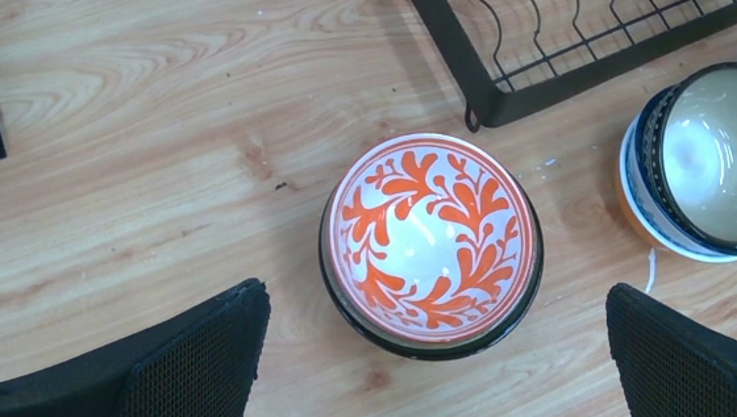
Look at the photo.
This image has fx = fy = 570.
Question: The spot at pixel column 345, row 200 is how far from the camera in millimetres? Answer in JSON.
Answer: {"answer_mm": 312}

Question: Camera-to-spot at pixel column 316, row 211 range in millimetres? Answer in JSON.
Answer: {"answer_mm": 395}

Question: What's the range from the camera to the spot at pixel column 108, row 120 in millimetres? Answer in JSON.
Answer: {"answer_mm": 411}

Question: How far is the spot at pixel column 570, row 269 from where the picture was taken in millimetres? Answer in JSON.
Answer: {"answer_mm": 386}

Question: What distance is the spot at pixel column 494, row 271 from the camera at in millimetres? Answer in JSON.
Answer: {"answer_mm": 326}

